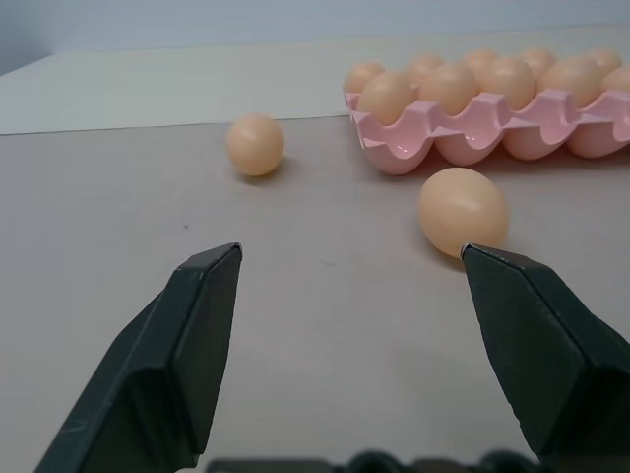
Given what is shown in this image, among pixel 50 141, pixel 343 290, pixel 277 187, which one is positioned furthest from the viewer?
pixel 50 141

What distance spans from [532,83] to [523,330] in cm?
26.6

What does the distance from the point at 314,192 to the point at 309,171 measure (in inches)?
1.12

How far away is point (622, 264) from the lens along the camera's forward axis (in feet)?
0.59

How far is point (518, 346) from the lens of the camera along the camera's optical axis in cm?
7.7

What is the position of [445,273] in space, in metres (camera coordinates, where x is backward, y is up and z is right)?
(-0.178, -0.016, 0.060)

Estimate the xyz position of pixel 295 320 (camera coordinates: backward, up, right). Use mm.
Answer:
(-156, -33, -8)

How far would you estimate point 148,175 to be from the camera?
266mm

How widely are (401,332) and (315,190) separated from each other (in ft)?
0.40

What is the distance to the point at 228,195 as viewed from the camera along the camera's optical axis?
24.3 centimetres

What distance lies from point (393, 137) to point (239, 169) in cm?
10.6

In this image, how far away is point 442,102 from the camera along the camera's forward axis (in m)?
0.27

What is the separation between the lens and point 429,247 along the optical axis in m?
0.19

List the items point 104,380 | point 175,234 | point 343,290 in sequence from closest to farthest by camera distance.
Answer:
point 104,380, point 343,290, point 175,234

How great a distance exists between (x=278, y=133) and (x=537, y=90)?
0.660ft

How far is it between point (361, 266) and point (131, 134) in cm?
25.6

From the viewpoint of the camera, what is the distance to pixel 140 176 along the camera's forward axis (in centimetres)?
26.5

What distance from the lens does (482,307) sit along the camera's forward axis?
0.09 metres

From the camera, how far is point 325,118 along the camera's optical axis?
345 mm

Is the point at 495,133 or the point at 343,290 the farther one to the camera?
the point at 495,133

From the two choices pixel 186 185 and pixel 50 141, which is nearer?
pixel 186 185

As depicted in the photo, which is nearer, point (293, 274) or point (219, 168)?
point (293, 274)

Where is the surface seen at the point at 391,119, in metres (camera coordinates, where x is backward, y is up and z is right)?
(-0.270, 0.083, 0.053)
